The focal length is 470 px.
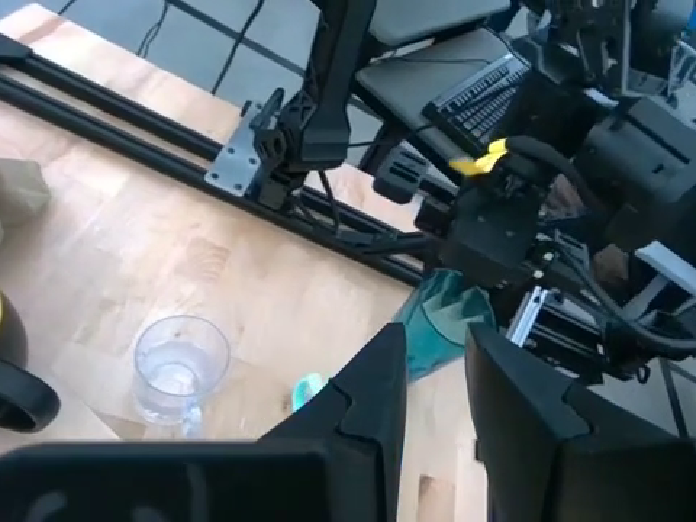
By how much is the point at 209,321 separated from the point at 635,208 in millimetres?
417

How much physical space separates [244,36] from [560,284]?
7.928 feet

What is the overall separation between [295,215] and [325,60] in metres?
0.213

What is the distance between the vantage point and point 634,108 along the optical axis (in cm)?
25.4

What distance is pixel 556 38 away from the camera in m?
0.269

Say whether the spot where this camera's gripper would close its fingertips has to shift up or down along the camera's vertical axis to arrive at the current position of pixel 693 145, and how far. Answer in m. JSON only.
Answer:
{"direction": "up", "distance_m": 0.084}

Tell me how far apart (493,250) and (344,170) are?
1.549 feet

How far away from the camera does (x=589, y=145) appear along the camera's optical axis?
26.6cm

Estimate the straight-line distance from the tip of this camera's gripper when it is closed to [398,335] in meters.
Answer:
0.016

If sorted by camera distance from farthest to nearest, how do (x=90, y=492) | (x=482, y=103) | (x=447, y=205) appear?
(x=482, y=103) > (x=447, y=205) > (x=90, y=492)

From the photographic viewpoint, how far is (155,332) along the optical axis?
0.475m

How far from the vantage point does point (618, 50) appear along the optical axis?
242 millimetres

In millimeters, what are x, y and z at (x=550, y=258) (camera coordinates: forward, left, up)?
(334, -150, 2)

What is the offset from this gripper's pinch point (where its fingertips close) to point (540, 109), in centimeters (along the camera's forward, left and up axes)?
(17.5, -9.9, 11.5)

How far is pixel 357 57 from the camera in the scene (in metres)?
0.484

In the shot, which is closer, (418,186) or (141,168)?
(418,186)

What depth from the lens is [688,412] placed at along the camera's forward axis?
6.935 ft

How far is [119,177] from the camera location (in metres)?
0.575

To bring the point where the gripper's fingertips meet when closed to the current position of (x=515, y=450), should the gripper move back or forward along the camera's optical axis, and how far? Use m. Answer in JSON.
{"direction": "back", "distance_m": 0.036}

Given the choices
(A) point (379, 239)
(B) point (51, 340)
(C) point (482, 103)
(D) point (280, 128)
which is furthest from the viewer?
(C) point (482, 103)

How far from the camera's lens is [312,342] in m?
0.552

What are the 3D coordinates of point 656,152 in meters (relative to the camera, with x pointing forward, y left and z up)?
(0.246, -0.172, 0.061)

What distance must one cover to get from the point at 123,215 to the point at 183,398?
24.7 cm

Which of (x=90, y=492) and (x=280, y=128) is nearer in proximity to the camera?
(x=90, y=492)

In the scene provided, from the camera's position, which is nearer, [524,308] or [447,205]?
[447,205]

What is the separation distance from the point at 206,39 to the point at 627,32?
7.721 feet

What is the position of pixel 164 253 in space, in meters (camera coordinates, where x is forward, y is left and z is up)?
(0.543, 0.202, 0.009)
